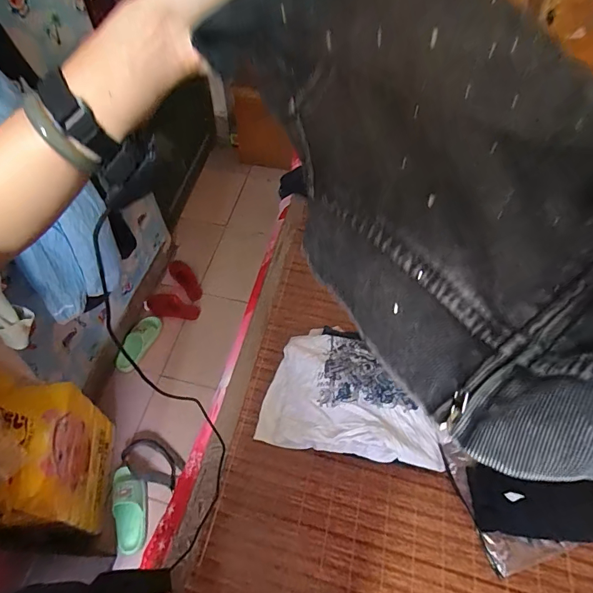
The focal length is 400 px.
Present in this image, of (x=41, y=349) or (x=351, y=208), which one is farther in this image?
(x=41, y=349)

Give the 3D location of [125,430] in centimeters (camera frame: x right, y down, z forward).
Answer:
(-63.4, 49.2, 146.8)

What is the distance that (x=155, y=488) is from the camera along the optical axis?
128.2 centimetres

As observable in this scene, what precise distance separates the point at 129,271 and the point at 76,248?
1.784 ft

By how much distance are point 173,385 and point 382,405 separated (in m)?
0.826

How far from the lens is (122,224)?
3.499ft

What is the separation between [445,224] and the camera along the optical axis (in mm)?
273

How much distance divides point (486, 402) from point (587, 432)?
50 mm

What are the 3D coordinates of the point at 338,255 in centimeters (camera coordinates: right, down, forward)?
(3.2, -3.2, 31.0)

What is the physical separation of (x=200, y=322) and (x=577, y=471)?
1478 millimetres

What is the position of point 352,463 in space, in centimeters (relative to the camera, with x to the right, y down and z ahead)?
(12.8, 39.0, 97.5)

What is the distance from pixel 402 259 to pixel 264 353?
0.879 metres

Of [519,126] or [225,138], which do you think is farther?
[225,138]

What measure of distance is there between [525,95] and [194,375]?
142.0 cm

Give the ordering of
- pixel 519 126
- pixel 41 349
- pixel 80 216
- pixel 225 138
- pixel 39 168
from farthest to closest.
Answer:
pixel 225 138 → pixel 41 349 → pixel 80 216 → pixel 39 168 → pixel 519 126

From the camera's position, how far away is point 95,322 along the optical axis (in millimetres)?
1311

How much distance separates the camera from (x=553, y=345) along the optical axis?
263 millimetres

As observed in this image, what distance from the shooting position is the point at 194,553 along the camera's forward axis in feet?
2.809

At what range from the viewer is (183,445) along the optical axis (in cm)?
149.4

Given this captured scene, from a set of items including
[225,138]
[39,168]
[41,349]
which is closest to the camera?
[39,168]

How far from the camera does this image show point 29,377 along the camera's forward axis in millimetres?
996

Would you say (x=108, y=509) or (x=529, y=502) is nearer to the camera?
(x=529, y=502)

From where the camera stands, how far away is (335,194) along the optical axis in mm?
282
